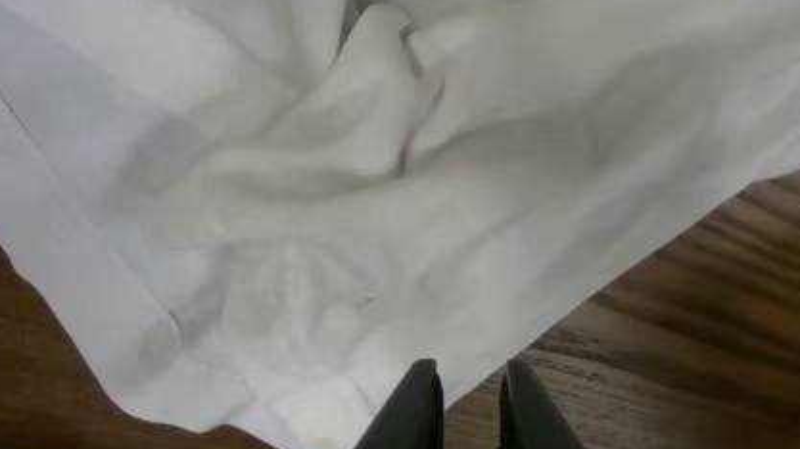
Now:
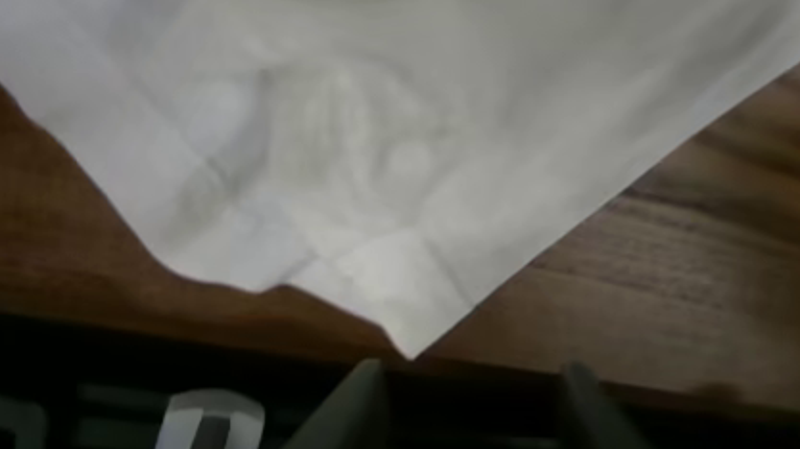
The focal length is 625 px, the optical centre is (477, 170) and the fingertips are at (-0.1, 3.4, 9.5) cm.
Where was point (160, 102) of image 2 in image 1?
[134, 264]
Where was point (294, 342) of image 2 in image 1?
out of view
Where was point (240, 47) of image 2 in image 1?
[206, 226]
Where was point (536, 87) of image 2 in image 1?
[448, 264]
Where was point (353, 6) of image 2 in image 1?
[301, 203]
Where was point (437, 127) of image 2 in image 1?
[365, 294]
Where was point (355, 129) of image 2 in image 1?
[297, 293]
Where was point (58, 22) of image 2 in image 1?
[58, 197]
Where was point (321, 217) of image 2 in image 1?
[262, 365]
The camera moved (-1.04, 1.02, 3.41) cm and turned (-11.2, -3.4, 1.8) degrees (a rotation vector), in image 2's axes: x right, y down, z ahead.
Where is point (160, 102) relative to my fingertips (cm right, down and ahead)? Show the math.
Same point in image 1: (134, 264)
Lens distortion: small
Without the rotation = (134, 264) rotated by (11.2, 3.4, -1.8) degrees = (185, 150)
Shift in y = 150 - 102 = 48 px
Pixels from centre = 150 - 170 = -20 px
Depth = (focal length * move down - pixels from centre * move ahead) / shift = (625 * 1.02 - (-20) * 3.41) / 48 = (637.5 - (-68.2)) / 48 = 705.7 / 48 = 14.7 cm
Right of the camera = (x - centre x) * depth / focal length = (160 - 477) * 14.7 / 625 = -7.5 cm
Down from the camera = (y - centre y) * depth / focal length = (102 - 170) * 14.7 / 625 = -1.6 cm
Offset = (right, down, depth) - fingertips = (-7.5, -1.6, 14.7) - (-0.1, 3.4, 9.5) = (-7.4, -5.0, 5.2) cm
Is that point where the fingertips would close? no
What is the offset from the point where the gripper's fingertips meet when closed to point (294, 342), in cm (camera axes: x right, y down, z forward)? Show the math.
Same point in image 1: out of view, so can't triangulate
Estimated depth: about 18.9 cm
Right of the camera = (x - centre x) * depth / focal length = (294 - 477) * 18.9 / 625 = -5.5 cm
Down from the camera = (y - centre y) * depth / focal length = (342 - 170) * 18.9 / 625 = 5.2 cm
Offset = (right, down, depth) - fingertips = (-5.5, 5.2, 18.9) - (-0.1, 3.4, 9.5) = (-5.4, 1.8, 9.4) cm
Is that point where the fingertips would close? no
